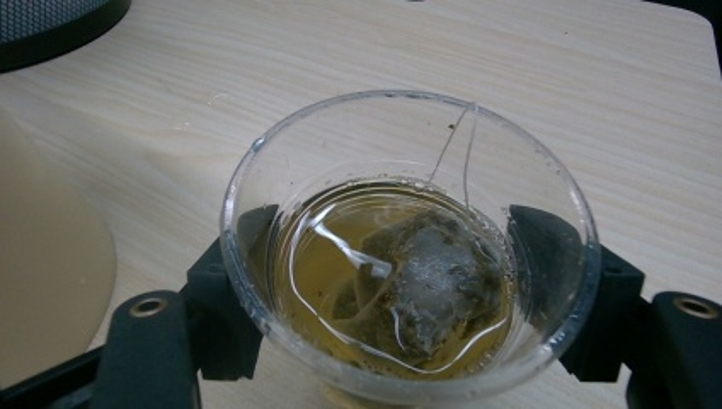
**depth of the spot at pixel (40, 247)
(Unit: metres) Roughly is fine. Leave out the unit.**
0.14

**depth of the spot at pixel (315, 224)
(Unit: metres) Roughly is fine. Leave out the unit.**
0.12

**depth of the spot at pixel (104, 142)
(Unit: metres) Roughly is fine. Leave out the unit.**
0.22

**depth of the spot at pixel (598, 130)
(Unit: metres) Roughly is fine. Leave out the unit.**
0.23

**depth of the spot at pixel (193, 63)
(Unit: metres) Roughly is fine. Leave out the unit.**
0.26

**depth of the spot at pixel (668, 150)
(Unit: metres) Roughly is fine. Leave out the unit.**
0.22

